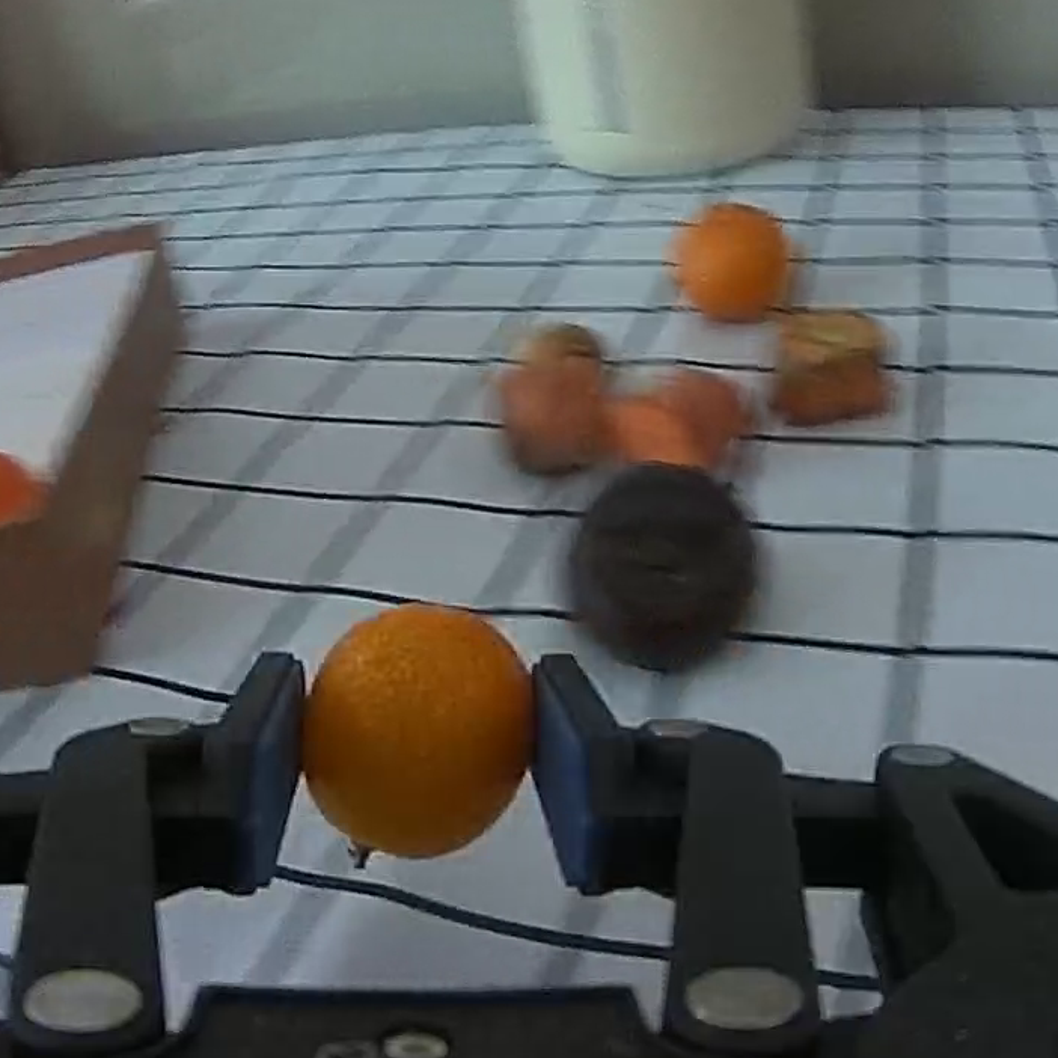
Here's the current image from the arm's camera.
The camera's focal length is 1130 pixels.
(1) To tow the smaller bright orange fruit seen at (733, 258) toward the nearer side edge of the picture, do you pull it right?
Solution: Yes
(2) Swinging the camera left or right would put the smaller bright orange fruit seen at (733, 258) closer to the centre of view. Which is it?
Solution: Right
